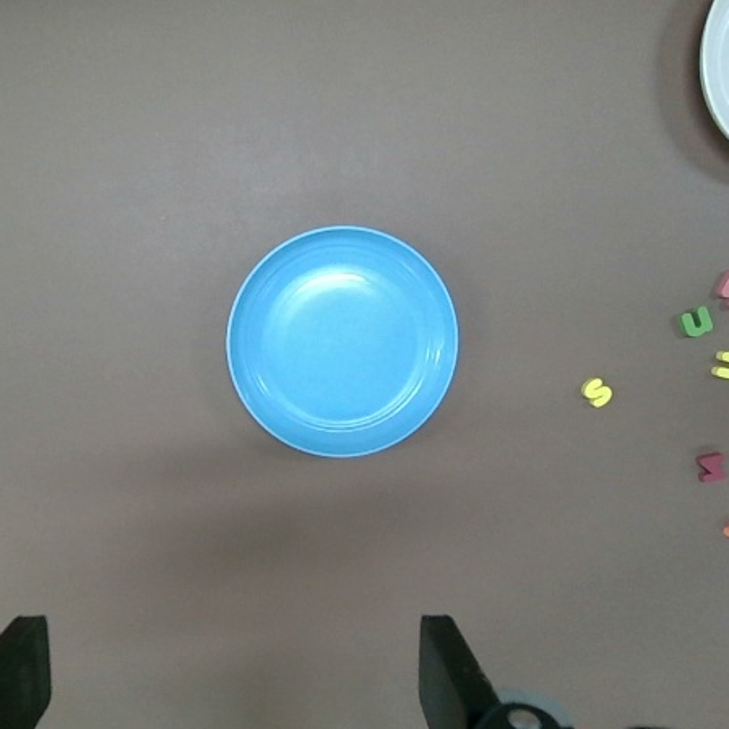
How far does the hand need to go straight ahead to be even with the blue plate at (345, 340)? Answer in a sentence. Depth-wise, along the approach, the blue plate at (345, 340) lies in front of the fingers by 400 millimeters.
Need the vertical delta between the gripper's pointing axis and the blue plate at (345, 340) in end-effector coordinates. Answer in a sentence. On the wrist cam picture, the blue plate at (345, 340) is away from where the fingers aim, vertically, by 73 millimeters up.
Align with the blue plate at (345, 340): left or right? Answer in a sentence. Horizontally, the blue plate at (345, 340) is offset from the gripper to the right.
